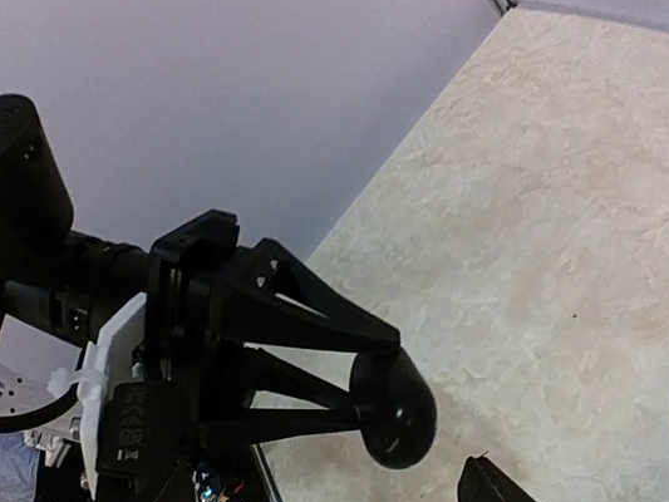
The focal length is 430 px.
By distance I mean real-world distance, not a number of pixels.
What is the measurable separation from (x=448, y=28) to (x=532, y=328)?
472 mm

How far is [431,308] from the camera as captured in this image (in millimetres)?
429

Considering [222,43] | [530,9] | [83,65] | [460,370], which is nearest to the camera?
[460,370]

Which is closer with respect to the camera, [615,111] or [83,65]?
[615,111]

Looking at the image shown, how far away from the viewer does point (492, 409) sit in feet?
1.094

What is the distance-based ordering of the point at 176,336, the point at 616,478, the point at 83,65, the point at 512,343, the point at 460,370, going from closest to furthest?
the point at 176,336 < the point at 616,478 < the point at 512,343 < the point at 460,370 < the point at 83,65

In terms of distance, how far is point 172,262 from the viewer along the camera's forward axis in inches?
5.84

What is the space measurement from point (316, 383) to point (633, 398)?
24.2 cm

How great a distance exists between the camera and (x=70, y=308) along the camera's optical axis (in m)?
0.167

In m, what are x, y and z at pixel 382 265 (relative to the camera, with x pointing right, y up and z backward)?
(0.056, -0.017, -0.506)

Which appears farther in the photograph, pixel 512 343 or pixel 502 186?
pixel 502 186

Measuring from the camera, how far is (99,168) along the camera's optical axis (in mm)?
479

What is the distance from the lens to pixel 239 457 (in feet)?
1.620

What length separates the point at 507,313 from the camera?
1.200ft

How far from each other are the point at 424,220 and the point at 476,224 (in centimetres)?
7.1

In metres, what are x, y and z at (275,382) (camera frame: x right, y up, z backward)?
(-0.030, -0.067, -0.211)

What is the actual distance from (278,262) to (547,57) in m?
0.469

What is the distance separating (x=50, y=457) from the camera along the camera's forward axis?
103.4cm

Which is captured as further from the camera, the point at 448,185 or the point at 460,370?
the point at 448,185

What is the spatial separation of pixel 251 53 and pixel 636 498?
1.962 feet

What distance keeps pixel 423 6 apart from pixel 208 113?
1.133ft

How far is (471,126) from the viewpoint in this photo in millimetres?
503

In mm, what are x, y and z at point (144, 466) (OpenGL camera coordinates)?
(-47, -54, -90)
